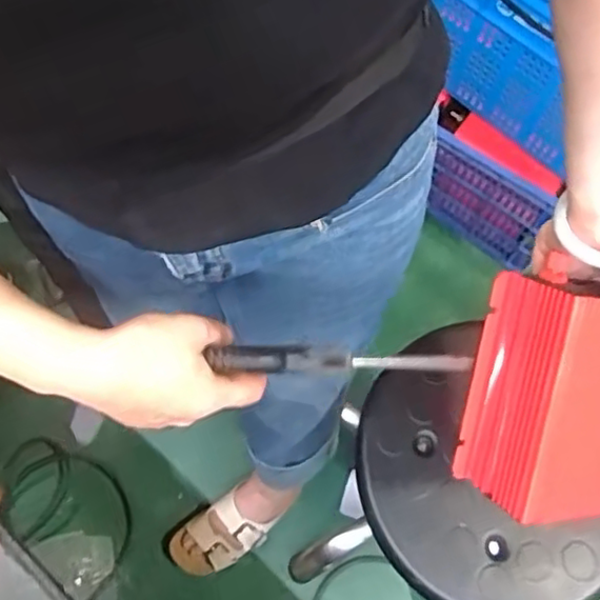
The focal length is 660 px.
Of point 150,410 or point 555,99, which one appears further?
point 555,99

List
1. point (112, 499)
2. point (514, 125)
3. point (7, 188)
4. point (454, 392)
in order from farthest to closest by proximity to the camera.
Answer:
1. point (112, 499)
2. point (514, 125)
3. point (454, 392)
4. point (7, 188)

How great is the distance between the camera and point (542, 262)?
49.0 centimetres

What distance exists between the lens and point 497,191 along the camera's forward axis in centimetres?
116.2

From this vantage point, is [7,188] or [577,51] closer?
[577,51]

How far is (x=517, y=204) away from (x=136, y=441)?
780 mm

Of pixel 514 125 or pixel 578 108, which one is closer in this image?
pixel 578 108

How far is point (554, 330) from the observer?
1.514ft

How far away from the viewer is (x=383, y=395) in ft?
2.523

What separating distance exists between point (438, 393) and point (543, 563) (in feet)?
0.657

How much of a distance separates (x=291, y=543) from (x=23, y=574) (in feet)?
2.356

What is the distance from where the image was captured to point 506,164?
42.49 inches

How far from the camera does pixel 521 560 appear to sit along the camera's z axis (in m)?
0.715

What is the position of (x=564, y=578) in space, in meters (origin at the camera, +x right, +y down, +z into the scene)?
(0.275, 0.283, 0.708)

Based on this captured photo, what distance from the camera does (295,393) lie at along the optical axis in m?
0.735

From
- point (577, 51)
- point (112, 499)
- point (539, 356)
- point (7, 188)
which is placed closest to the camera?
point (577, 51)

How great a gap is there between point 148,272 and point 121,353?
0.157m

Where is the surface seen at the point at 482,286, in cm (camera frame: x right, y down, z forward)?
(37.0, -3.2, 132.4)

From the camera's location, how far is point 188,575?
1109 millimetres

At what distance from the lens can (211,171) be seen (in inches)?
13.27

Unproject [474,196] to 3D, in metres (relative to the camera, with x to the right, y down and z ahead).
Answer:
(0.331, -0.199, 1.223)

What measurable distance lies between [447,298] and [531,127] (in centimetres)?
42.8

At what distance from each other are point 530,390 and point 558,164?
0.662 meters
